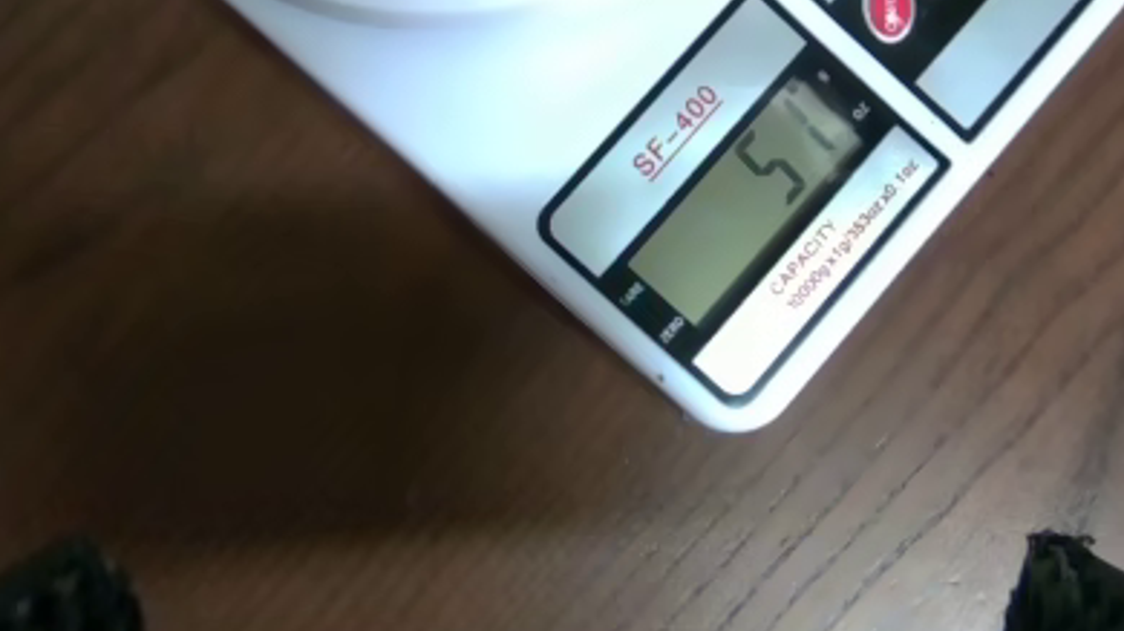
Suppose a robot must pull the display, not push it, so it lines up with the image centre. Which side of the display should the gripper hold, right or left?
Left.

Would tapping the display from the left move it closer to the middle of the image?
No.

